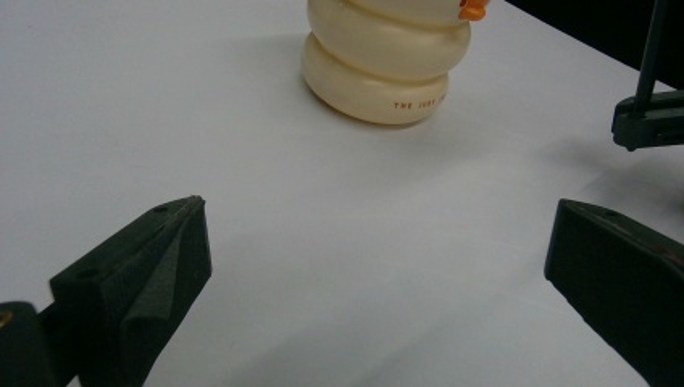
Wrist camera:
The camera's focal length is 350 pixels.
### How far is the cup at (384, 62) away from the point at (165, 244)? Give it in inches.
They're about 6.1 inches apart.

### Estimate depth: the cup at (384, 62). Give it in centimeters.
Somewhere near 19.0 centimeters.

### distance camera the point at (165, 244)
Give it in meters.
Somewhere near 0.071 meters.

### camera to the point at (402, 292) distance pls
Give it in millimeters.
Depth: 147 millimeters.

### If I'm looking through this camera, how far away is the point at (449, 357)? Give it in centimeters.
Depth: 13.2 centimeters.

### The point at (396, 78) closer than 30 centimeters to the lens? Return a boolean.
True

